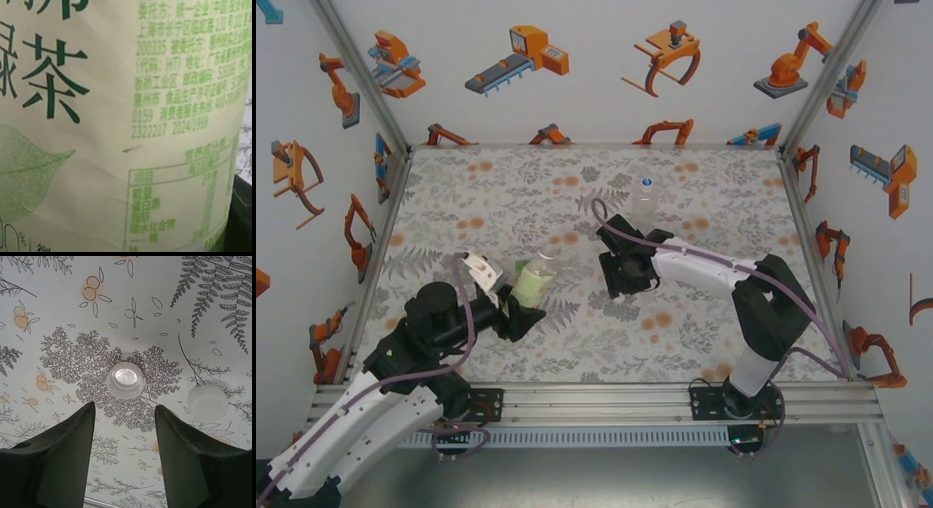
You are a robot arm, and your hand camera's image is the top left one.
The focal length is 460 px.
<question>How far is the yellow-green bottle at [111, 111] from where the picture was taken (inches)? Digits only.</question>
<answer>2.8</answer>
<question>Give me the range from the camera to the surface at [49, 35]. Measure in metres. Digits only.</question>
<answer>0.068</answer>
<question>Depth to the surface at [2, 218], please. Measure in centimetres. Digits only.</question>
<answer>8.8</answer>
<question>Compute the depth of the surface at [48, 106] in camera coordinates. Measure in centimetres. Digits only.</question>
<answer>7.3</answer>
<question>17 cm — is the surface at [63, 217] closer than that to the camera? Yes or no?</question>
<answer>Yes.</answer>
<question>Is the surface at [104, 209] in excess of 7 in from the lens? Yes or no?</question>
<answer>No.</answer>
